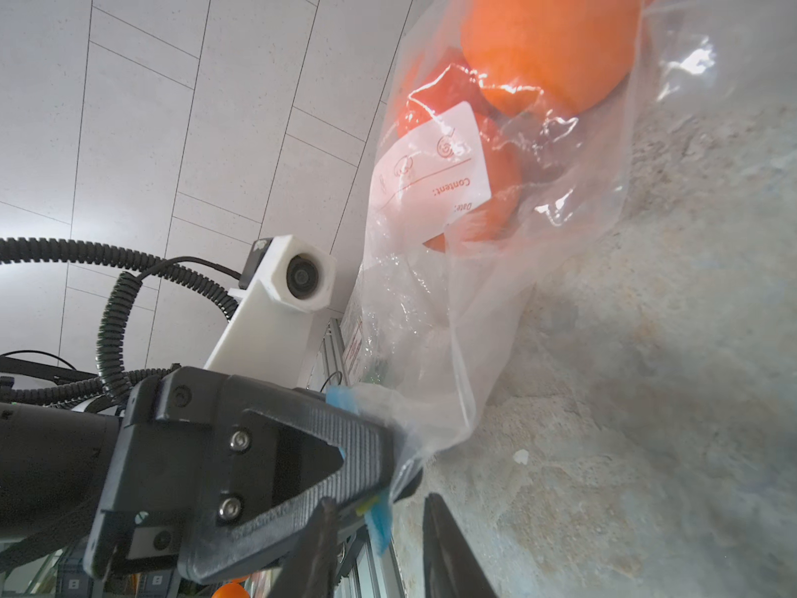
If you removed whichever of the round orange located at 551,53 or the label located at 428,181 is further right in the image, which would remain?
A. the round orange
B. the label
B. the label
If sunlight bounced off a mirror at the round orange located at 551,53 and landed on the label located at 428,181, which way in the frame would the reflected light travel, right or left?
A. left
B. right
A. left
